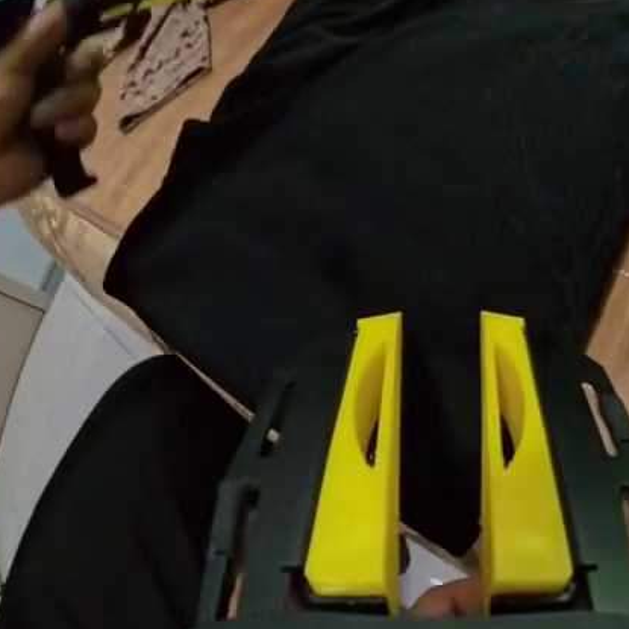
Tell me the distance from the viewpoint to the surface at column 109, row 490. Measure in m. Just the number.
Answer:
0.315
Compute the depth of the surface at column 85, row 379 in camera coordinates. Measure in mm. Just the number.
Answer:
1516
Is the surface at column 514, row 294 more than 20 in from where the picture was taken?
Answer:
no
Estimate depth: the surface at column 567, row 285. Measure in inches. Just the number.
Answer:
7.2
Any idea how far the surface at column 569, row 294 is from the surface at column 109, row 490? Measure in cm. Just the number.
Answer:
35.7
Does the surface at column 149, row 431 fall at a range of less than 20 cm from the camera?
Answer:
no
